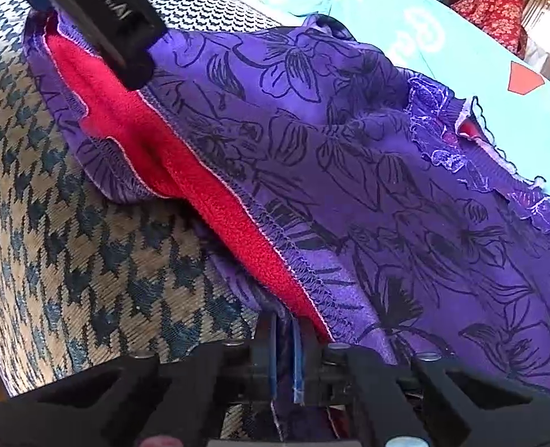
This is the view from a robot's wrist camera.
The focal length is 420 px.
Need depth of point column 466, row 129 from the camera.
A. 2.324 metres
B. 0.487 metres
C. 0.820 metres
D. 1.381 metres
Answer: B. 0.487 metres
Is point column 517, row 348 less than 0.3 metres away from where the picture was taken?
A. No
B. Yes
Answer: B. Yes
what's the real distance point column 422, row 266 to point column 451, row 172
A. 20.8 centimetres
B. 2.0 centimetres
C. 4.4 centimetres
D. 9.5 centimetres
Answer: A. 20.8 centimetres
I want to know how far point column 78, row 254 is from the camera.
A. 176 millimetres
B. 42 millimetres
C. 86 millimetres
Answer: A. 176 millimetres
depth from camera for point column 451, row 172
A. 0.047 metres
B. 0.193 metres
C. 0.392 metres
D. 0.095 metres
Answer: C. 0.392 metres
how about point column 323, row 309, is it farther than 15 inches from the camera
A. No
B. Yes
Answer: A. No
